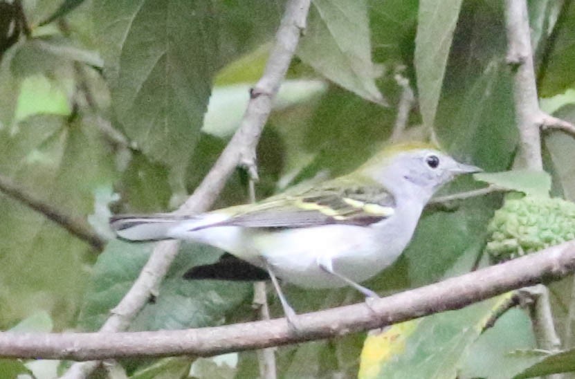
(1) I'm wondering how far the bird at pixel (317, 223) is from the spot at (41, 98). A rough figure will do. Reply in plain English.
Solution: The spot at (41, 98) and the bird at pixel (317, 223) sit about 161 mm from each other.
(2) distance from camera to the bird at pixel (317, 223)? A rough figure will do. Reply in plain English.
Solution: The depth of the bird at pixel (317, 223) is 427 mm.
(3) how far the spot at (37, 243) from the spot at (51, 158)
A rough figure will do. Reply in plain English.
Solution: The real-world distance between the spot at (37, 243) and the spot at (51, 158) is approximately 34 mm.
